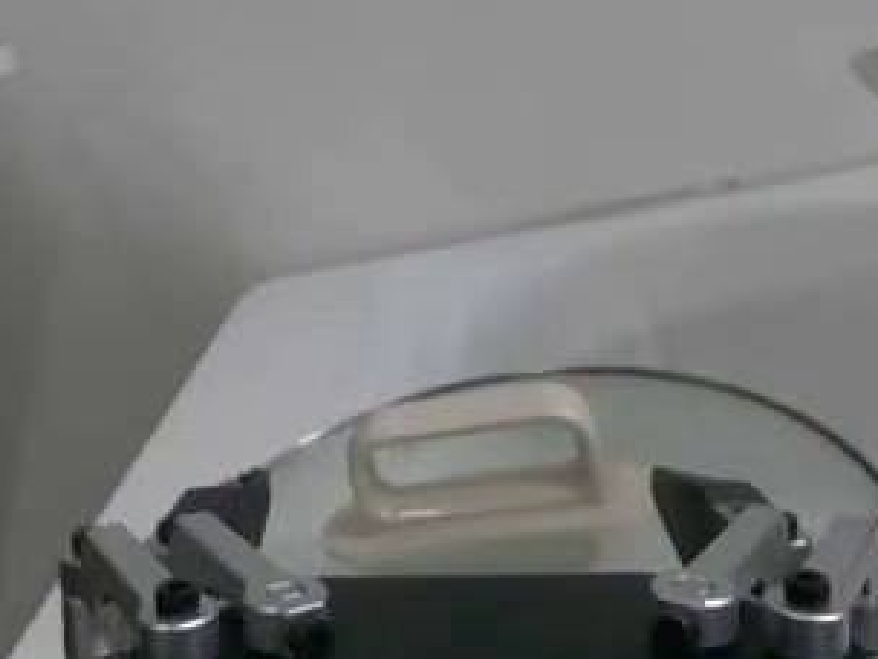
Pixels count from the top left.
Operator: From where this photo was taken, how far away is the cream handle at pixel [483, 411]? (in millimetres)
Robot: 321 mm
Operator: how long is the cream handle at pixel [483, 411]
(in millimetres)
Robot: 84 mm
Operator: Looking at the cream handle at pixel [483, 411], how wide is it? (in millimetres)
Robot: 44 mm
